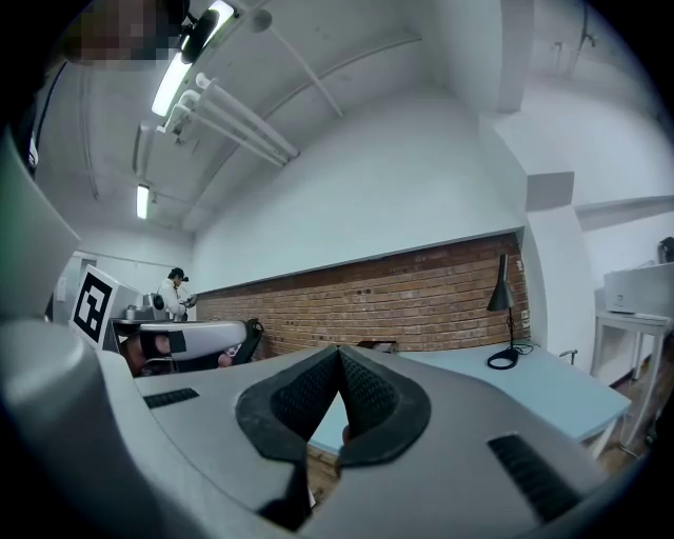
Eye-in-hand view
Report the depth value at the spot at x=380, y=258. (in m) Approx. 1.133 meters.
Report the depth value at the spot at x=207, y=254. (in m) Approx. 2.636 meters.
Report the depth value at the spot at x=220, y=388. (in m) Approx. 0.043 meters.
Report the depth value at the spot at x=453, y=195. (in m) Approx. 0.806 meters.
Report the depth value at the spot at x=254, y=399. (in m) Approx. 0.043 meters.
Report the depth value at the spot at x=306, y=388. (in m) Approx. 0.069 meters.
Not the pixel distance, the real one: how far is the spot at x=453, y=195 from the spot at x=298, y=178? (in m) Approx. 1.415 meters.
